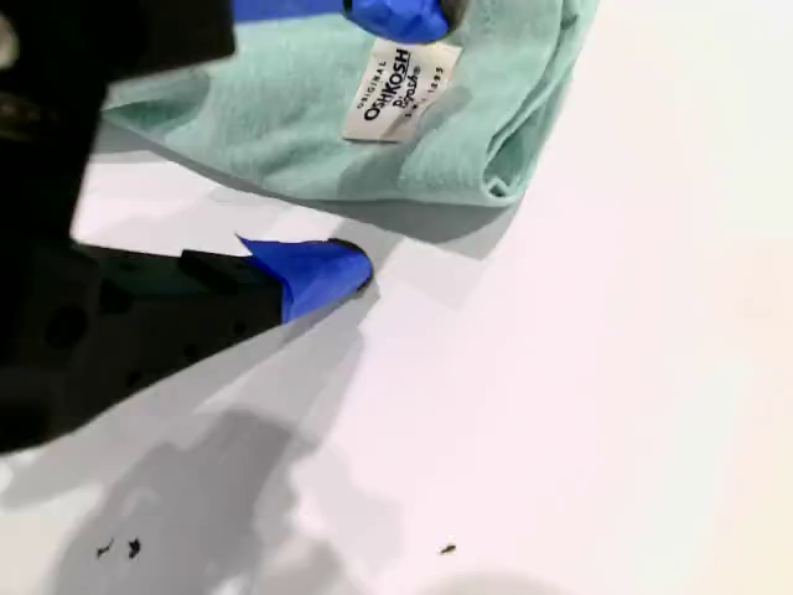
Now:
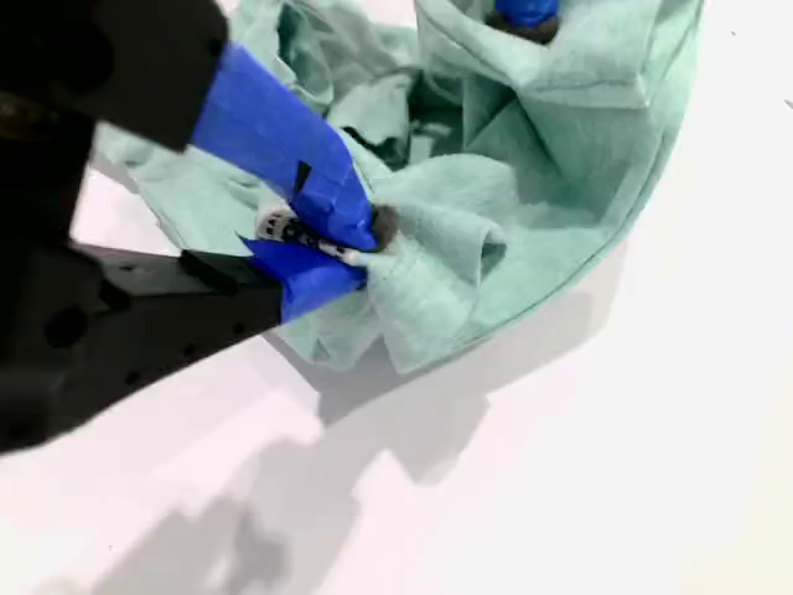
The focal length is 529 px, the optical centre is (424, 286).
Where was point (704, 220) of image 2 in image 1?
[663, 43]
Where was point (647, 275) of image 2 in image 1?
[605, 99]
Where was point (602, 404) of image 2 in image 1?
[558, 222]
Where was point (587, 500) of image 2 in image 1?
[542, 310]
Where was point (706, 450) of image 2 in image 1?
[668, 249]
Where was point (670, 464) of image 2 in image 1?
[630, 266]
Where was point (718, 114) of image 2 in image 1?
out of view
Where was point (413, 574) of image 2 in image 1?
[355, 399]
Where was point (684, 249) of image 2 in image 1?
[643, 71]
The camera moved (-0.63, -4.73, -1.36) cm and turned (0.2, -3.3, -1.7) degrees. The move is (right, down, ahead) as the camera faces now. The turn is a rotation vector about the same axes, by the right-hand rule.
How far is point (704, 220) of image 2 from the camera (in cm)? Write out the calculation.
In image 1: (663, 43)
Lens distortion: too large to triangulate
Depth by eye ≈ 15.4 cm
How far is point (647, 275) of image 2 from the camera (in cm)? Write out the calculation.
In image 1: (605, 99)
Lens distortion: too large to triangulate
Depth by eye ≈ 14.9 cm
